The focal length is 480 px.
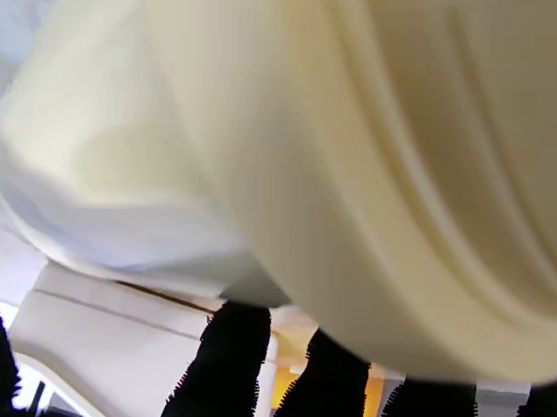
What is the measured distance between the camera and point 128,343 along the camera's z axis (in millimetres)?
425

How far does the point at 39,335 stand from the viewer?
15.69 inches

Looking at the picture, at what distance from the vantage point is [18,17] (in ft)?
0.47

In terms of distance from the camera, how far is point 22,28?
148 millimetres

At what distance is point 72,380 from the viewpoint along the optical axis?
0.40 metres

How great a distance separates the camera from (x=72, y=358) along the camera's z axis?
15.83 inches

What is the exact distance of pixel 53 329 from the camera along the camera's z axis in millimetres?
404

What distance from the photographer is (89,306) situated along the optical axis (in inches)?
16.60
